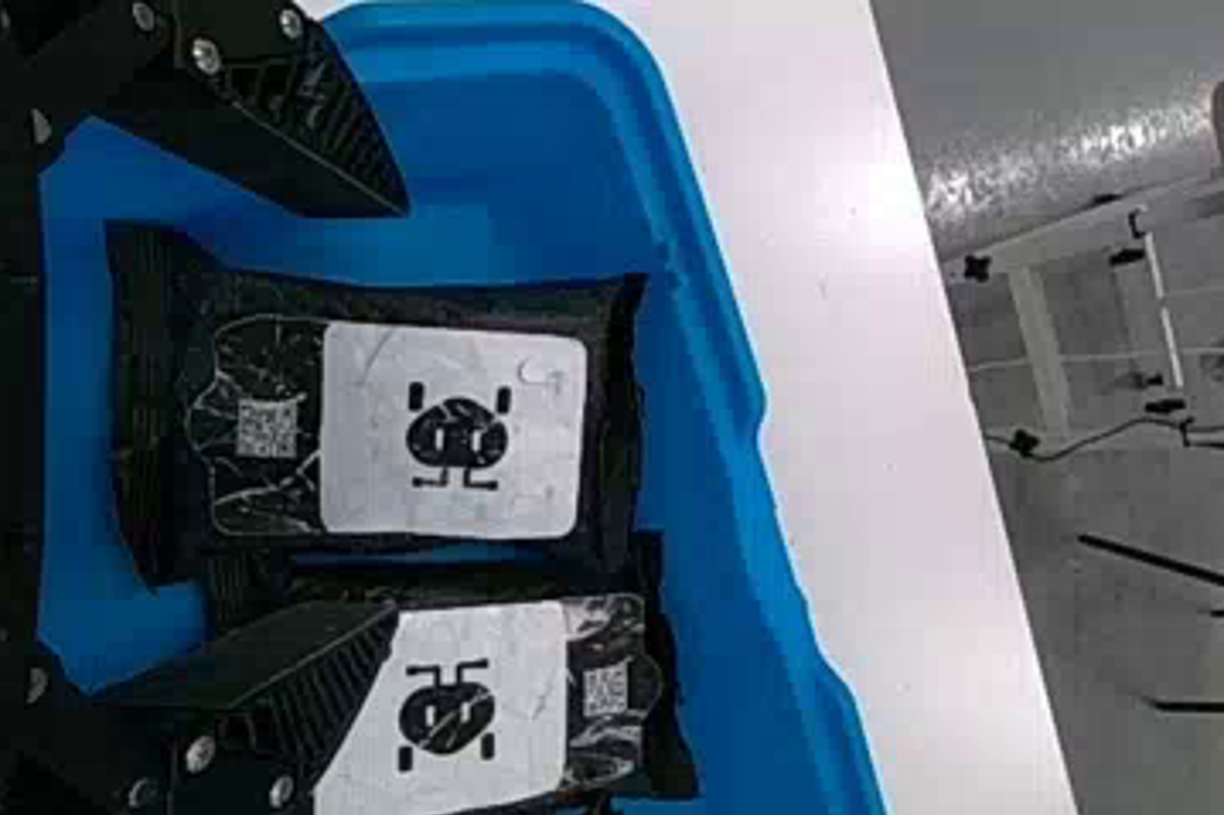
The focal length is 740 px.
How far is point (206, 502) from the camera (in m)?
0.178
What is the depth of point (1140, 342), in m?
1.893
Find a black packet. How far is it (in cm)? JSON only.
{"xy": [349, 417], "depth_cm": 18.1}
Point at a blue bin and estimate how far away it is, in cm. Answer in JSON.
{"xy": [513, 86], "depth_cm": 19.0}
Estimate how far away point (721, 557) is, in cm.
22.0
